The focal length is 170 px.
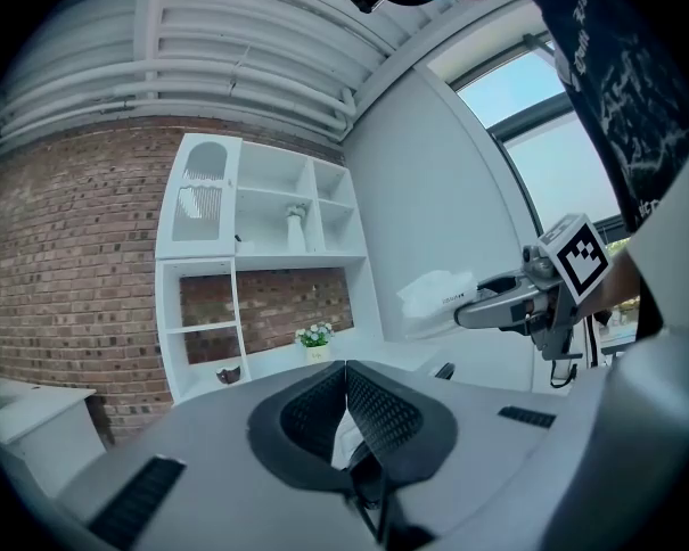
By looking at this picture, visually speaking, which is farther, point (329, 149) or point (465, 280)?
point (329, 149)

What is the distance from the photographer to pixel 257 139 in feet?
3.497

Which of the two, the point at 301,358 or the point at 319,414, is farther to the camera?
the point at 301,358

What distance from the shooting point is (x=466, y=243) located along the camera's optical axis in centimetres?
80.6

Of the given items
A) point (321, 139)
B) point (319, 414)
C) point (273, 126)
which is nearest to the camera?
point (319, 414)

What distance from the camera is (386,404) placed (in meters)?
0.068

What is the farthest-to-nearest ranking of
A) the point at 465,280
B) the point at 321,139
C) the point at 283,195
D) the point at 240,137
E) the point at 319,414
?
the point at 321,139
the point at 240,137
the point at 283,195
the point at 465,280
the point at 319,414

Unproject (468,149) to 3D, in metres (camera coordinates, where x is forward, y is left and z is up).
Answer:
(0.716, -0.697, 0.709)

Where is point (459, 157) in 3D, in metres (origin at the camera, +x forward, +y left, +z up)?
(0.766, -0.658, 0.677)

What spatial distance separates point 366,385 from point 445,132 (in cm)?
133.0

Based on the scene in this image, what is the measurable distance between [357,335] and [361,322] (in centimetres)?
9.6

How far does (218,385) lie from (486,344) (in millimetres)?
1261

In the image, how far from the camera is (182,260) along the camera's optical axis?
1.561ft

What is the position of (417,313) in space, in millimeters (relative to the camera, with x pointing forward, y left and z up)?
(205, -92, -48)

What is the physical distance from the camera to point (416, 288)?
227 millimetres

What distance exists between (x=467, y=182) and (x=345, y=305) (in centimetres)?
109.0

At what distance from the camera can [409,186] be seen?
41.30 inches

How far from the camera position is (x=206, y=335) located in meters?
0.692

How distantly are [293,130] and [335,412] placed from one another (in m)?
1.866

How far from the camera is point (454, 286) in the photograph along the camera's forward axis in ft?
0.604

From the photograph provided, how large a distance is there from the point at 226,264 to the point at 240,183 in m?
0.577

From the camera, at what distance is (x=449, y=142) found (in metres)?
0.792

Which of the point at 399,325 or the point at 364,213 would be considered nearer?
the point at 399,325
